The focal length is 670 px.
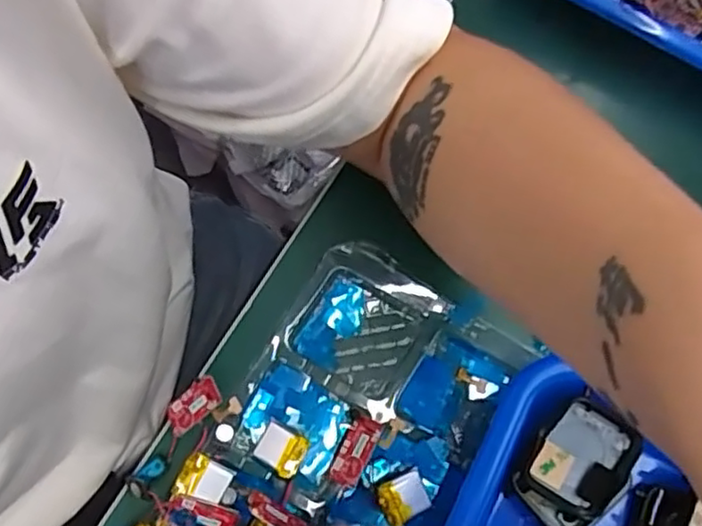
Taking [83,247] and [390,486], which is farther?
[390,486]

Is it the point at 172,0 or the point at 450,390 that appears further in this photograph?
the point at 450,390

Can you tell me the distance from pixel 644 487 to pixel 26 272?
25.1cm

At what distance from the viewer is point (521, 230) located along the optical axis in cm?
17.7

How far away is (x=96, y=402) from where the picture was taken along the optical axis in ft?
1.141

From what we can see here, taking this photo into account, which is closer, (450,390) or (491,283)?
(491,283)

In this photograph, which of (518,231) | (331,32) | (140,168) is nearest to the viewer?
(518,231)

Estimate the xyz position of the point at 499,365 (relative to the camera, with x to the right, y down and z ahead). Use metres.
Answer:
(0.065, 0.045, 0.300)

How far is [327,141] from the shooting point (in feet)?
0.819

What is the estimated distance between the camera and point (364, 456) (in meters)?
0.278

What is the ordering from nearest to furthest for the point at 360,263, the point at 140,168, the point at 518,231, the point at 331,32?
the point at 518,231 < the point at 331,32 < the point at 140,168 < the point at 360,263

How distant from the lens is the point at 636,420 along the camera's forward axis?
0.146 metres

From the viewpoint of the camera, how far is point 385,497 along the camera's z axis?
28.0cm

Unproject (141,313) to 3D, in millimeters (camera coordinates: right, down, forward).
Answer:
(-98, 23, 305)

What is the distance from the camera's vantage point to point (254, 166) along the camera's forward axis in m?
0.876

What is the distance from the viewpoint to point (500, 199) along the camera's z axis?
187mm

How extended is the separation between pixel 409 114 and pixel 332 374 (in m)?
0.124

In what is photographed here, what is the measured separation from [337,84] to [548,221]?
0.088 m

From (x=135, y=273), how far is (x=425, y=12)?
0.157 meters

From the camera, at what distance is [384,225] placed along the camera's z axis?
325 millimetres

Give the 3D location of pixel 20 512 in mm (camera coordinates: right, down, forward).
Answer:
(-182, 138, 357)

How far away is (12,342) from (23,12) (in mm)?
111

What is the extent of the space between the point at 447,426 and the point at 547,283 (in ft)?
0.477
